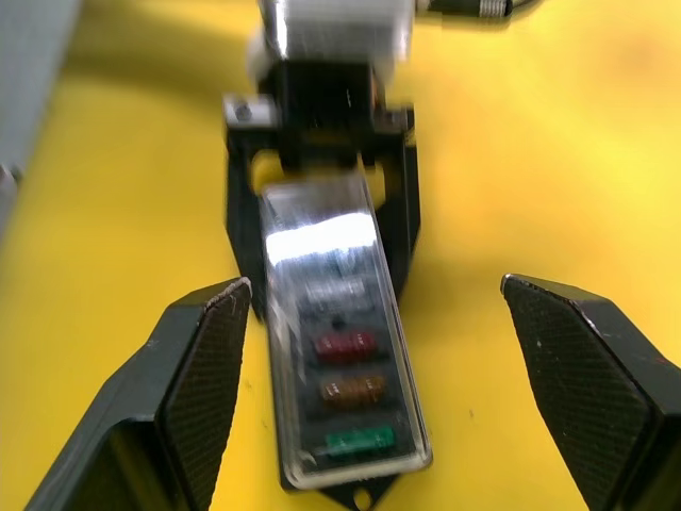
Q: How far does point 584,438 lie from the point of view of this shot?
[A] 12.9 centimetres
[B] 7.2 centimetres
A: [B] 7.2 centimetres
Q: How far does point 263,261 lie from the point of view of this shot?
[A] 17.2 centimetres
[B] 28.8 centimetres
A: [A] 17.2 centimetres
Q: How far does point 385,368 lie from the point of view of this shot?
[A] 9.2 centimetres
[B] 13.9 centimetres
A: [B] 13.9 centimetres
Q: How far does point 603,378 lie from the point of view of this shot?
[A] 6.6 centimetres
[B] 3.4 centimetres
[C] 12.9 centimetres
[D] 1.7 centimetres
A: [A] 6.6 centimetres
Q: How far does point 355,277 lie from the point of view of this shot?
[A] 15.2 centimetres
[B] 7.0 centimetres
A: [A] 15.2 centimetres
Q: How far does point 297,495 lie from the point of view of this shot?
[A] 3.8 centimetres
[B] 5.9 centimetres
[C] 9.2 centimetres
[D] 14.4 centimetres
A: [D] 14.4 centimetres
